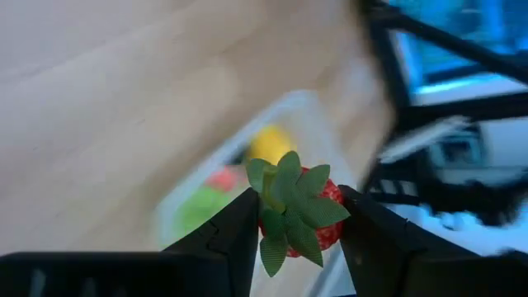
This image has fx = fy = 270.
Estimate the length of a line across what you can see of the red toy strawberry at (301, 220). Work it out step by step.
Real size ≈ 3.9 cm
Opposite edges: (289, 153), (309, 259)
Size in the image = √((309 - 289)² + (259 - 153)²) = 108 px
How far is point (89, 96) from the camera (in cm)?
17.9
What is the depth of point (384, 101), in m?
0.499
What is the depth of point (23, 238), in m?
0.154
